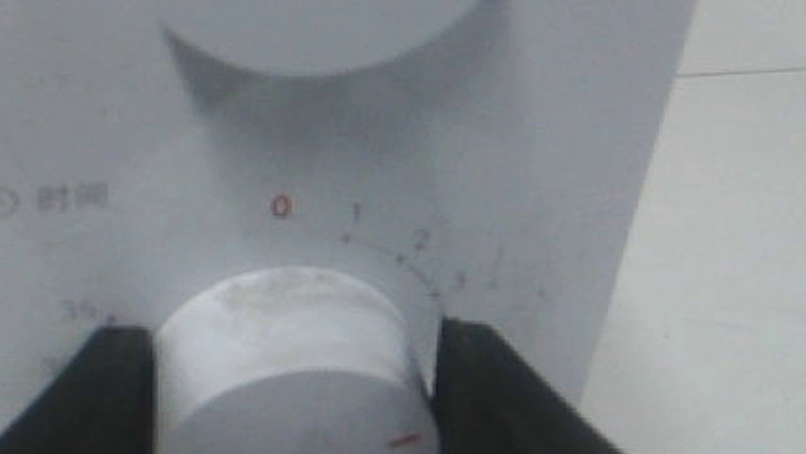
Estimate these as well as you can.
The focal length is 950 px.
1. how far to the timer knob from gripper tips in each direction
In centimeters, please. Round it. Spell it out.
left zero centimetres / up one centimetre / back one centimetre
